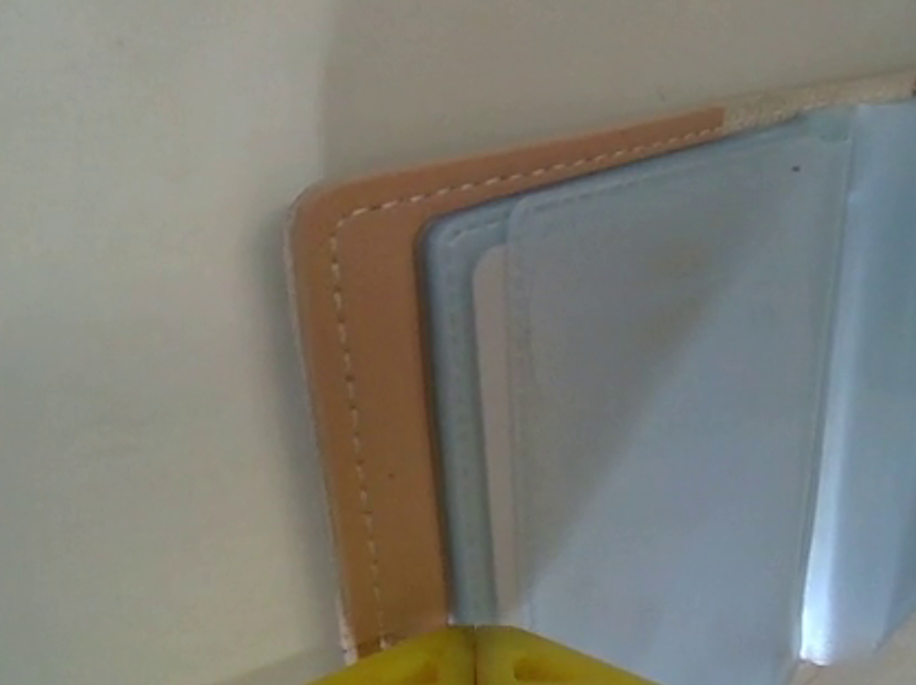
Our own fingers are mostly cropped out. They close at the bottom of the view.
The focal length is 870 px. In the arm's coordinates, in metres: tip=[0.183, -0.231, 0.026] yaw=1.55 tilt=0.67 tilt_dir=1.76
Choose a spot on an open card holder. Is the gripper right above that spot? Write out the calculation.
Open card holder: pixel (682, 396)
Going straight down, the gripper lands at: (418, 621)
Error right in the image ≈ 0.032 m
Error up in the image ≈ 0.024 m
Image right, in the arm's axes = (cos(yaw), sin(yaw)) = (cos(1.55), sin(1.55)) = (0.021, 1.000)
Image up, in the arm's axes = (-sin(yaw), cos(yaw)) = (-1.000, 0.021)
Move = error right × image right + error up × image up = 0.032 × (0.021, 1.000) + 0.024 × (-1.000, 0.021) = (-0.023, 0.033) m
Target = tip + move = (0.183, -0.231) + (-0.023, 0.033) = (0.160, -0.198) m
Length of the move = √((-0.023)² + 0.033²) = 0.040 m
Lined up (within 0.02 m)? 0.040 ≥ 0.02, so no
